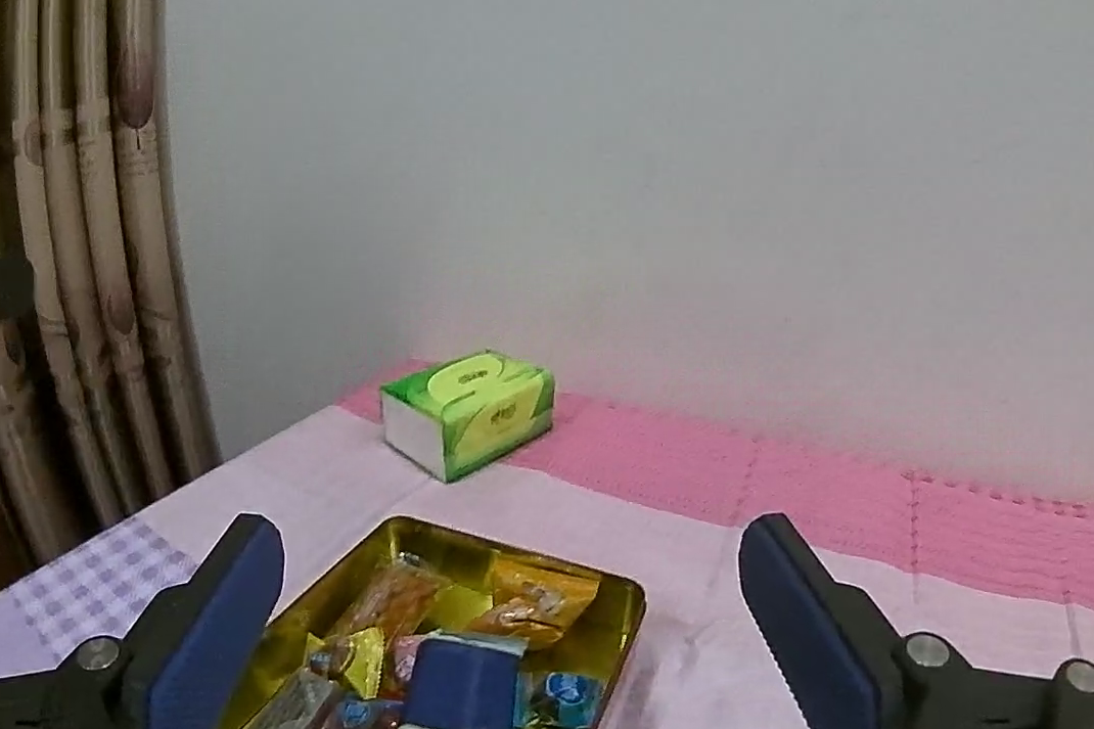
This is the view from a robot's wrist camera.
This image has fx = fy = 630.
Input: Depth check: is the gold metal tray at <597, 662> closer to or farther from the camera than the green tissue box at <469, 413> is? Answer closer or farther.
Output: closer
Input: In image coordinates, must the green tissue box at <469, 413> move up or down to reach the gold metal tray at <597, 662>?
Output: down
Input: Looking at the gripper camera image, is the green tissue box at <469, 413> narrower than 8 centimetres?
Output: No
